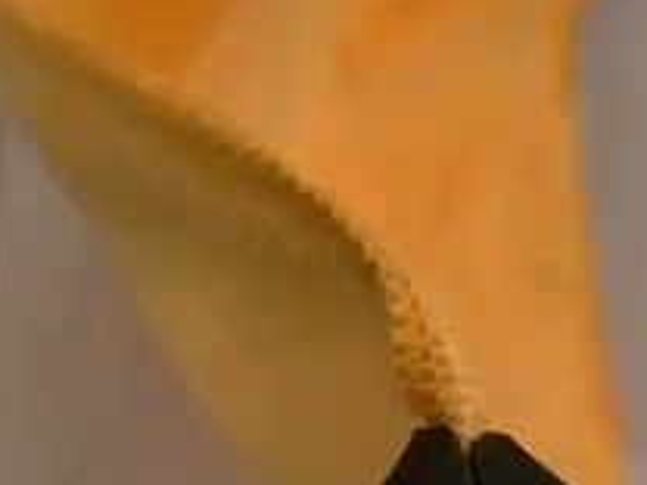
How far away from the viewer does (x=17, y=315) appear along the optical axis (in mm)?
335

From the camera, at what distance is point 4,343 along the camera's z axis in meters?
0.332

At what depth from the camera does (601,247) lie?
421mm

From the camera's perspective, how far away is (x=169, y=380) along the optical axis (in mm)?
347

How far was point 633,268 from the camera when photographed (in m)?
0.425

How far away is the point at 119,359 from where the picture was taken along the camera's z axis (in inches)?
13.50

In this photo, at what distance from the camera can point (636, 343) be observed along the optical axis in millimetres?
416

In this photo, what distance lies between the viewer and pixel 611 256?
1.385 ft

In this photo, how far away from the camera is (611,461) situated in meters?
0.392
